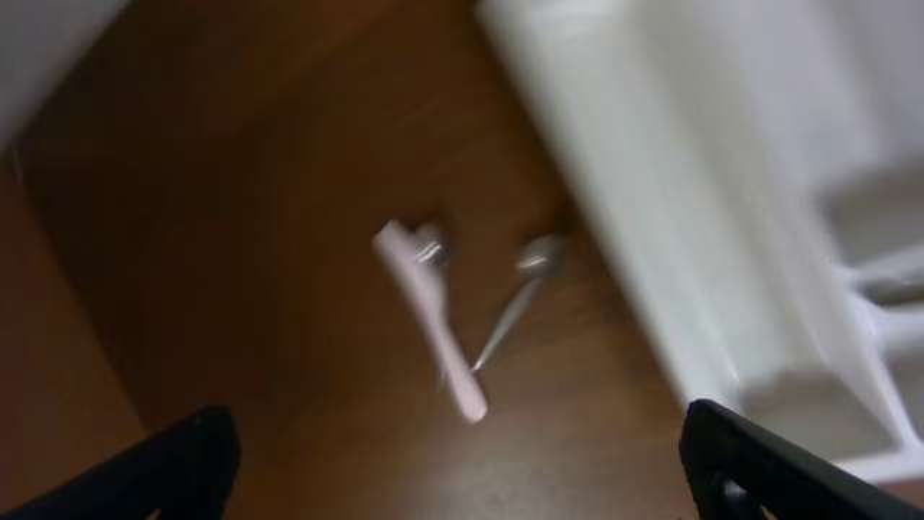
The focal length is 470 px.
### What's the approach-axis offset to the spoon at <540, 257> from the fingertips?
roughly 23.9 cm

### The spoon at <540, 257> is on the left or the right of the end effector?
right

